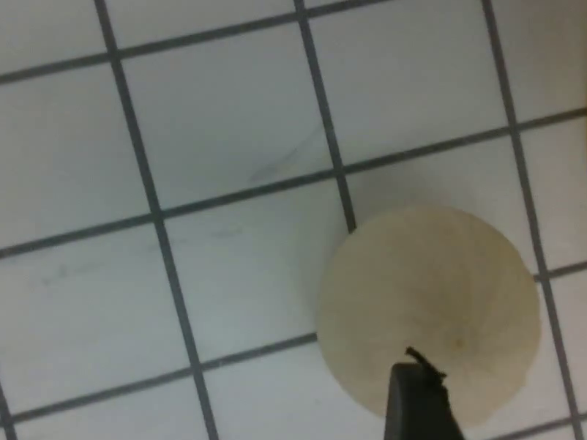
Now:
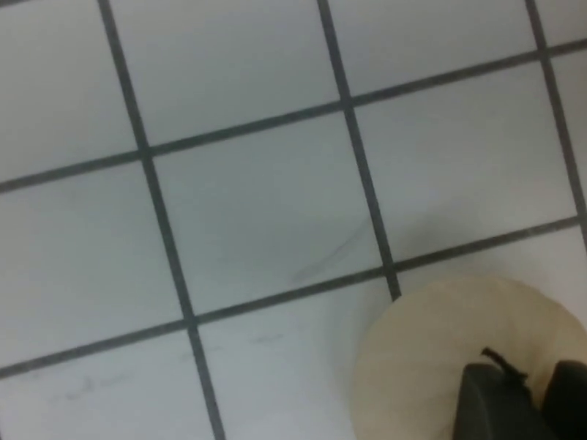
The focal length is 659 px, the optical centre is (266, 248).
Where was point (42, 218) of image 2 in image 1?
[19, 116]
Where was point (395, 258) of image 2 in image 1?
[344, 161]
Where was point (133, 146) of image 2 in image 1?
[103, 49]
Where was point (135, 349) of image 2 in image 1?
[105, 240]
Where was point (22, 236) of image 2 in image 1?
[0, 132]
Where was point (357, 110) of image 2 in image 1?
[311, 21]
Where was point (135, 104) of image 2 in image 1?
[106, 11]
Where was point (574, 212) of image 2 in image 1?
[505, 123]
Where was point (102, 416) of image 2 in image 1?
[75, 300]
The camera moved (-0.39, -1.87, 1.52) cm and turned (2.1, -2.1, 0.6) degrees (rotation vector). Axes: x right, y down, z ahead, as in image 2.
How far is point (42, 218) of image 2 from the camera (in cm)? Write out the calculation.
Match in image 1: (19, 116)
Lens distortion: small
Corrected for the turn = (19, 116) rotated by (-2.1, 2.1, -0.6) degrees = (46, 145)
Parallax in y = 145 - 218 = -73 px
Pixels from centre = 145 - 248 = -103 px
Depth = (focal length * move down - pixels from centre * move ahead) / parallax = (659 * (-1.87) - (-103) * 1.52) / (-73) = (-1232.33 - (-156.56)) / (-73) = -1075.77 / (-73) = 14.7 cm
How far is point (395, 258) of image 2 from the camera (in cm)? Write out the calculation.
Match in image 1: (344, 161)
Lens distortion: small
Corrected for the turn = (344, 161) rotated by (-2.1, 2.1, -0.6) degrees = (367, 184)
Parallax in y = 184 - 258 = -74 px
Pixels from centre = 184 - 248 = -64 px
Depth = (focal length * move down - pixels from centre * move ahead) / parallax = (659 * (-1.87) - (-64) * 1.52) / (-74) = (-1232.33 - (-97.28)) / (-74) = -1135.05 / (-74) = 15.3 cm
